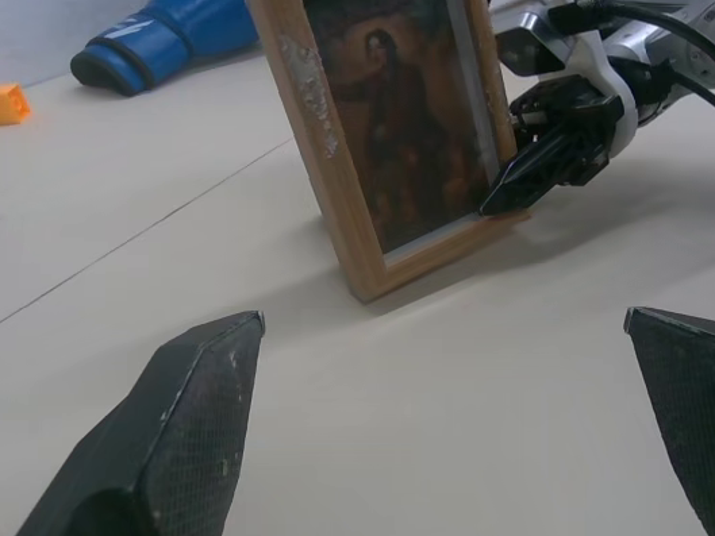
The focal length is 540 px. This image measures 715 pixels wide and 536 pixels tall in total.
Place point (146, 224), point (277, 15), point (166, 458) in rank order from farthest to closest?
point (146, 224) → point (277, 15) → point (166, 458)

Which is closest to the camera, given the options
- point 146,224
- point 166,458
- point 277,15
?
point 166,458

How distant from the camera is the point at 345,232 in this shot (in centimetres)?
25.8

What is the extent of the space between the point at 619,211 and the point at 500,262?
9.4cm

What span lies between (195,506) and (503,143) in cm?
25.8

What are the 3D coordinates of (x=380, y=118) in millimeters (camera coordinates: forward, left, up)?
(259, -11, 72)

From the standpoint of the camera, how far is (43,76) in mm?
660

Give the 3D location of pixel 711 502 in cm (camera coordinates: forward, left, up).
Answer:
(7.2, -5.1, -3.4)

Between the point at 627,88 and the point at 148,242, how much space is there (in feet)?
0.978

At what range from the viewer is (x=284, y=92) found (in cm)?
24.3

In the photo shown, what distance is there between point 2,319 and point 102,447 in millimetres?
291

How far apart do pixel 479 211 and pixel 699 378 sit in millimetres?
219

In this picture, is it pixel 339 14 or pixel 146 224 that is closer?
pixel 339 14

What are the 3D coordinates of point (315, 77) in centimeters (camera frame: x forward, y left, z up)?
(23.8, 1.8, 8.4)

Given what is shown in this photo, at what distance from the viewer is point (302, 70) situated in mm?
235

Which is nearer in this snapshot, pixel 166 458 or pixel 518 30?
pixel 166 458

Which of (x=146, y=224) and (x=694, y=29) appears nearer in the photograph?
(x=694, y=29)

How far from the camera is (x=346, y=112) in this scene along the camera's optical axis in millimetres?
251

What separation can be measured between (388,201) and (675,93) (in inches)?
7.23

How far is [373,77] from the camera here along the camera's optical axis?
253 millimetres

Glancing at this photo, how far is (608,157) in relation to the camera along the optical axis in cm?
29.1

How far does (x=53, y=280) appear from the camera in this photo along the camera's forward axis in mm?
327

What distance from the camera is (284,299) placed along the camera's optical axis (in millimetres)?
293
